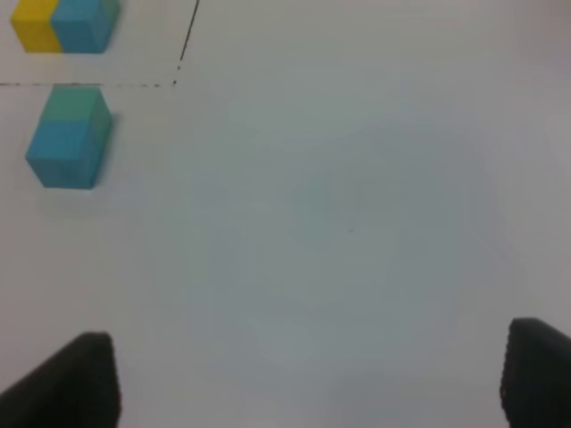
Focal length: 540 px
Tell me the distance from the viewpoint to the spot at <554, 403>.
9.9 centimeters
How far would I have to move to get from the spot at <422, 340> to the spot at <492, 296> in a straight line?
6.1 centimeters
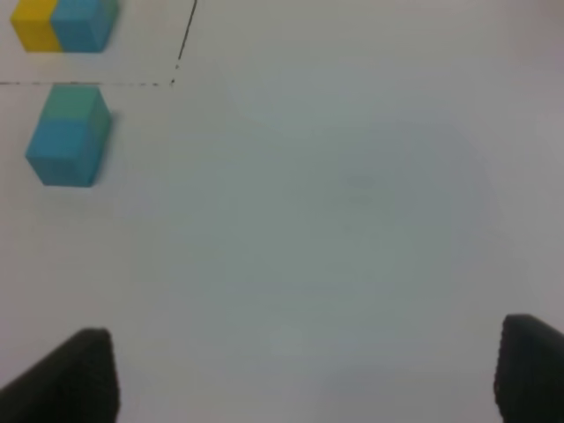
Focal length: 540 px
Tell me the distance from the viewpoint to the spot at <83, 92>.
45.6 centimeters
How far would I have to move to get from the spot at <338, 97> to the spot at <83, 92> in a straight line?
22.3 centimeters
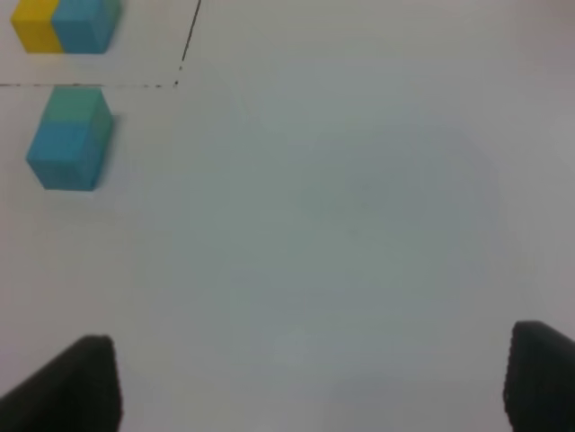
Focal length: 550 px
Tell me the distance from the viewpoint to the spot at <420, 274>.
38.9 centimeters
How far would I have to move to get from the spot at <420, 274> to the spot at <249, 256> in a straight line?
12.3 centimeters
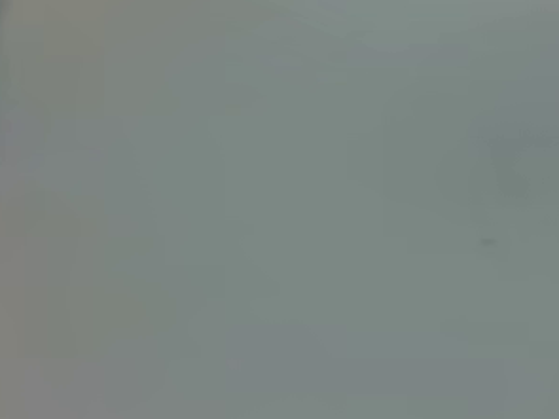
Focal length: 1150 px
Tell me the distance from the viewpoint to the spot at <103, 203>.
42.8 centimeters
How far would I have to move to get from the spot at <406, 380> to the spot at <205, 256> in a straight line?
8.5 centimeters
